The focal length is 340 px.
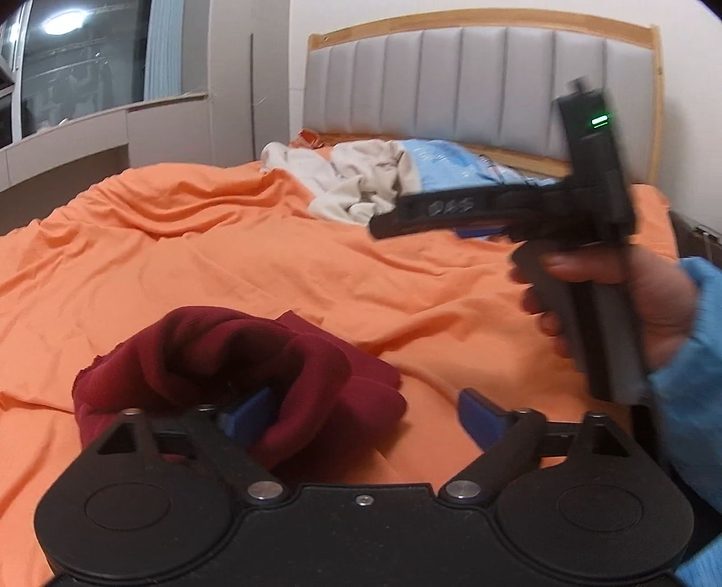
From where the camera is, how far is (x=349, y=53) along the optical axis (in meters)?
1.10

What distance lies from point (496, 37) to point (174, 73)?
1.90 metres

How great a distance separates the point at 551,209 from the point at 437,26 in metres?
1.19

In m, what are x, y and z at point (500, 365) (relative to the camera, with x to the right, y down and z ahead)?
(0.125, 0.050, 0.291)

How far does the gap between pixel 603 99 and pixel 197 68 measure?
2.11 m

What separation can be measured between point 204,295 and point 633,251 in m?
0.48

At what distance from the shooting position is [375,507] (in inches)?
2.20

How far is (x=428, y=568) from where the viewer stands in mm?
40

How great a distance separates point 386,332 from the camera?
343 mm

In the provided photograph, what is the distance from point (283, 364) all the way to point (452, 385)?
0.507 feet

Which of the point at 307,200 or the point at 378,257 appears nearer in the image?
the point at 378,257

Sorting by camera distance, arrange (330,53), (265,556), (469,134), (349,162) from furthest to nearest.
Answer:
(330,53), (469,134), (349,162), (265,556)

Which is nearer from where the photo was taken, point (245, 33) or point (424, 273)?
point (424, 273)

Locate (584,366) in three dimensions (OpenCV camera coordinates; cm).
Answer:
(14.0, 3.5, 18.0)

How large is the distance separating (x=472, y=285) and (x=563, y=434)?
396 mm

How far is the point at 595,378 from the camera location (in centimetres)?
17.5

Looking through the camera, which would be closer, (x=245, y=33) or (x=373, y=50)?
(x=373, y=50)

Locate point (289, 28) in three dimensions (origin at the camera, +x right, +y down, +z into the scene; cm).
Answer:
(-46.8, -176.5, 150.9)

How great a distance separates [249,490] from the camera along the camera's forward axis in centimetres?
5.9

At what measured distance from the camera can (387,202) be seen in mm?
693

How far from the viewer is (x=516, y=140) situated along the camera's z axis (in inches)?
33.78

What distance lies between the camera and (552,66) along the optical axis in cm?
67.5

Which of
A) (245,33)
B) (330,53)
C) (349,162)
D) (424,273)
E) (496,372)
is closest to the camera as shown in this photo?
(496,372)
